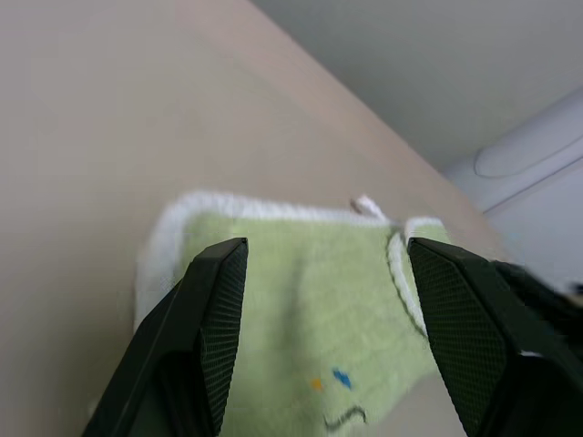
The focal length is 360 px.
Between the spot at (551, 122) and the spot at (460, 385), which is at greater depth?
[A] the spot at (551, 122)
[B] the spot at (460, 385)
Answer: A
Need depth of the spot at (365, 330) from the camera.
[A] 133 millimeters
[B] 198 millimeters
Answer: B
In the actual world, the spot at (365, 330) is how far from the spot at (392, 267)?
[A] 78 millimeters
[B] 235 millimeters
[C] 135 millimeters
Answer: A
